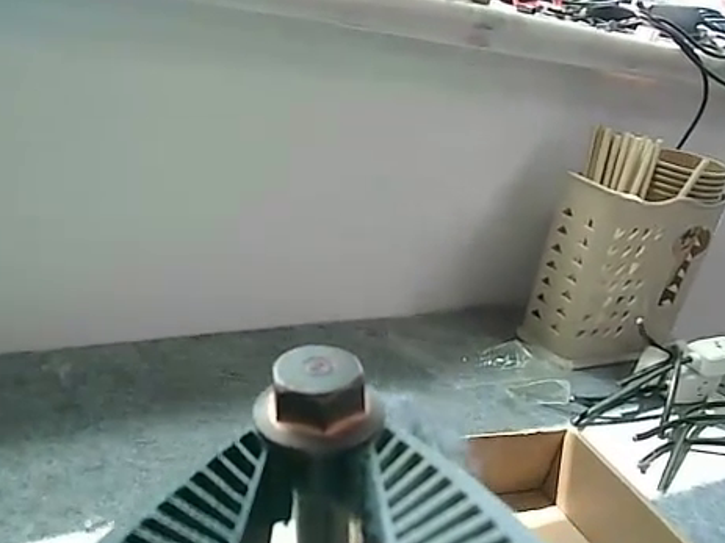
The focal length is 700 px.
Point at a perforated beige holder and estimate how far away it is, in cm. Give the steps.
Position in the image: (624, 254)
Opposite edges: (588, 364), (645, 200)
Size in pixels = sqrt((645 - 588)^2 + (364 - 200)^2) = 174 px
Real size ≈ 15.3 cm
Distance = focal length * real size / size in pixels = 700 * 15.3 / 174 = 61.6 cm
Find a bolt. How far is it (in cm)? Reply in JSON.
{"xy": [334, 393], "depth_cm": 11.3}
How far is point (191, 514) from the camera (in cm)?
9.9
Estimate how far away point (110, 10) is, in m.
0.411
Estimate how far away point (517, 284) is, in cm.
71.2
